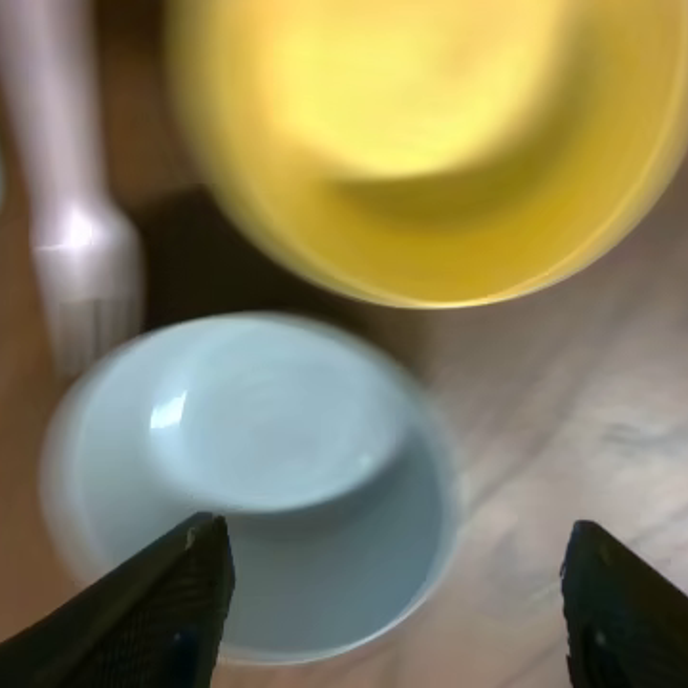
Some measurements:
Q: Give the up/down error between the gripper's forward axis and the yellow cup, measured in the wrist camera view.
A: The gripper's vertical error to the yellow cup, expressed in its own frame, is 19mm up.
Q: lateral delta fingertips to the yellow cup
A: The lateral move that lines the hand up with the yellow cup is 22mm to the right.
Q: In gripper coordinates, how is the white fork offset from the fingertips?
A: Relative to the jaws and in their own frame, the white fork is 103mm to the left, 18mm up and 129mm forward.
Q: How far must the end effector move forward until its tips are level with the yellow cup?
A: The axial distance from the jaws to the yellow cup is 120mm.
